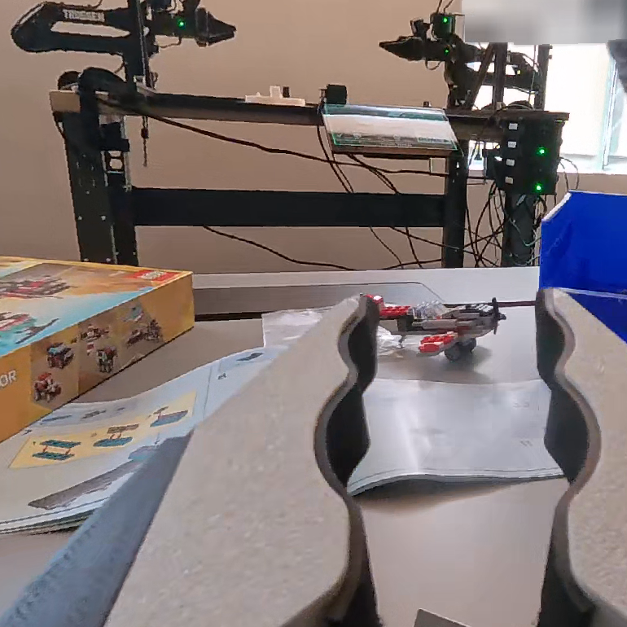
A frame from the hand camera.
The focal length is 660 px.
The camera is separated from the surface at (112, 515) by 9 centimetres.
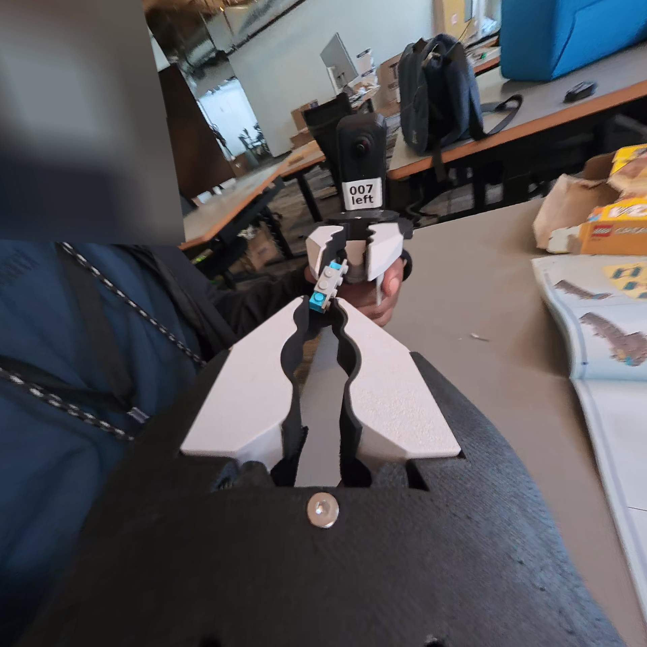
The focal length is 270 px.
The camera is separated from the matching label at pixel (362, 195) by 28 centimetres.
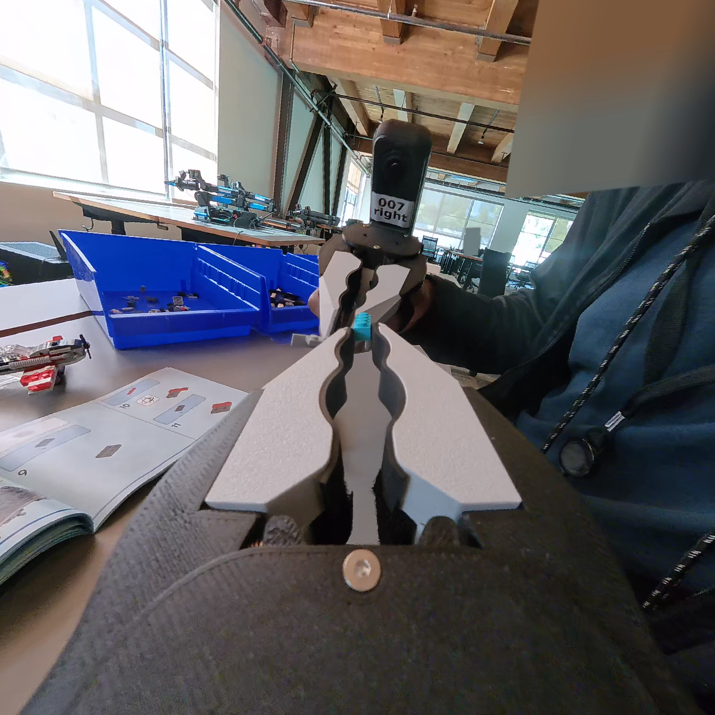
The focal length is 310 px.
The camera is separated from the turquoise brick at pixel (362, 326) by 15 centimetres.
